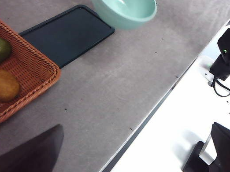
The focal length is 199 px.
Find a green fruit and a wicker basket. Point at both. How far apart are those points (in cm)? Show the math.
Green fruit: at (0, 50), depth ≈ 45.5 cm
Wicker basket: at (33, 69), depth ≈ 47.8 cm
Gap across the image ≈ 7.7 cm
Depth gap = 47.8 − 45.5 = 2.3 cm
Straight-line distance = √(gap across the image² + depth gap²) = √(7.7² + 2.3²) = 8.0 cm
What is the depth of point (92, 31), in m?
0.62
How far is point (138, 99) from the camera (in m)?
0.52
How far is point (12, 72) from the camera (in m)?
0.48
